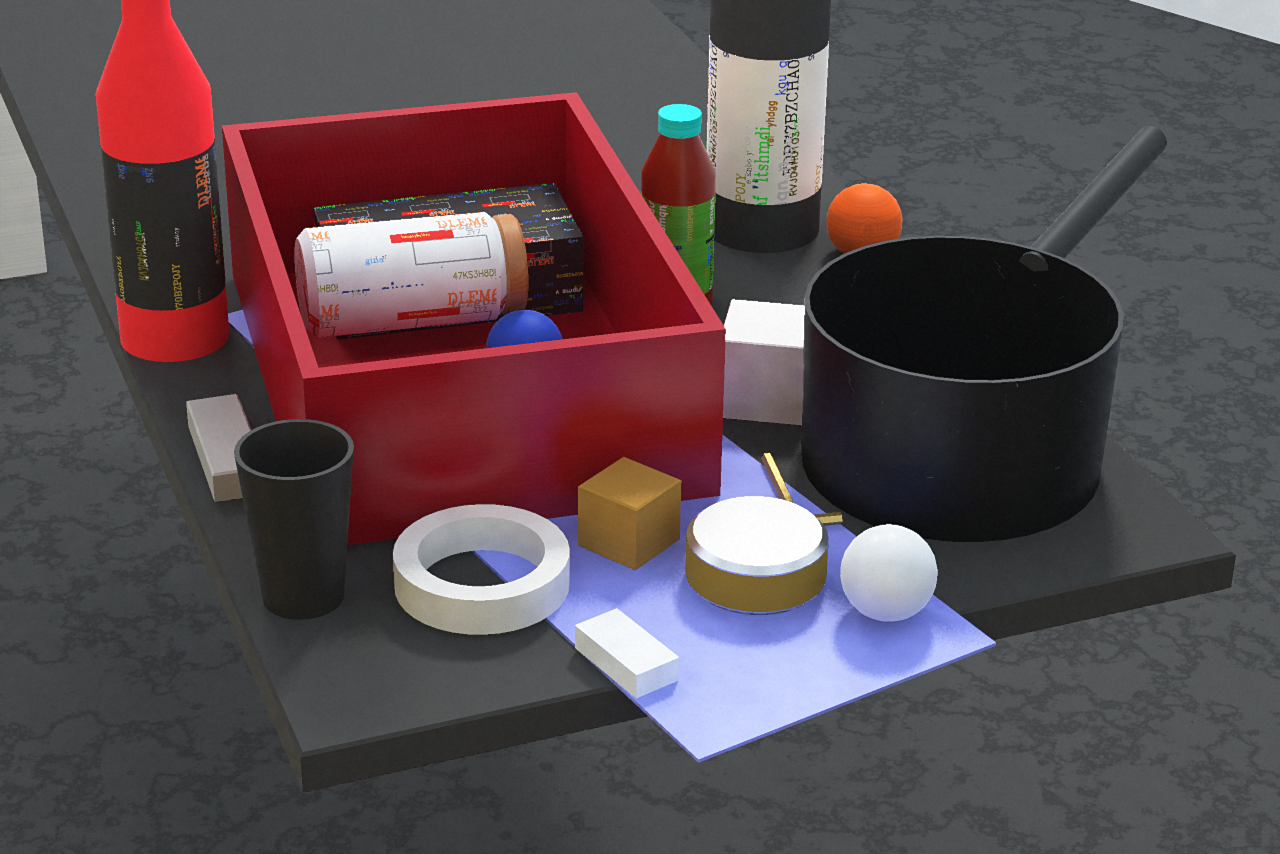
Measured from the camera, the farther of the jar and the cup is the jar.
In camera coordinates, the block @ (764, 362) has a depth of 6 feet.
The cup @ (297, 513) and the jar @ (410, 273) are 1 foot apart.
